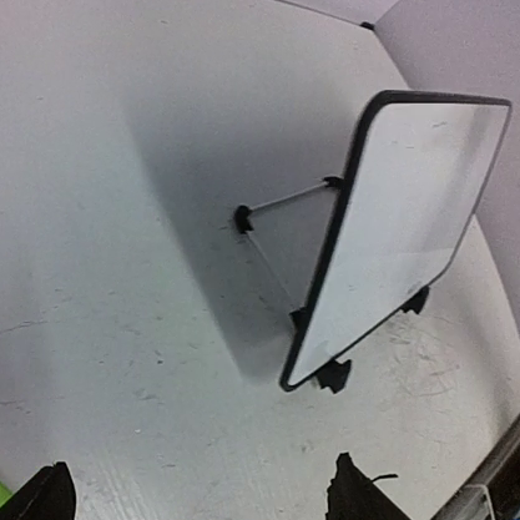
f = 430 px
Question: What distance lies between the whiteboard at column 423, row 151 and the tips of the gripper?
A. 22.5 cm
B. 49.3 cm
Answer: A

